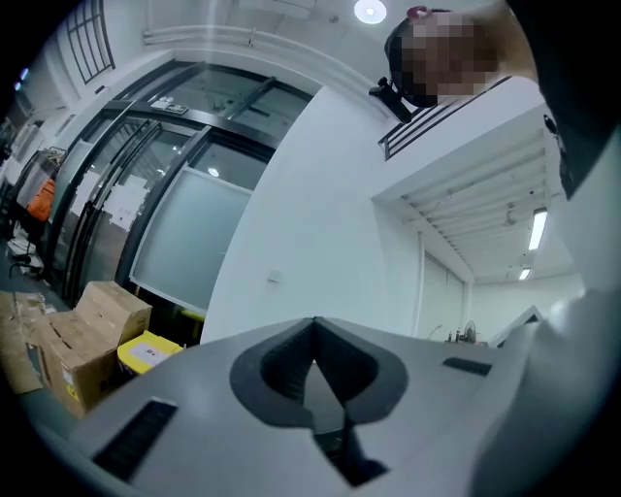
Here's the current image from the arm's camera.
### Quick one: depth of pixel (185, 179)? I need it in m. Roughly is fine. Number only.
1.1

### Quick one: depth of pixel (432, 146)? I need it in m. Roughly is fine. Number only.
0.9

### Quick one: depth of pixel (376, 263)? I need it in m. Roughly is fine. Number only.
1.4

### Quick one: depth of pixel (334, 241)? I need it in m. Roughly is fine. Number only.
1.2

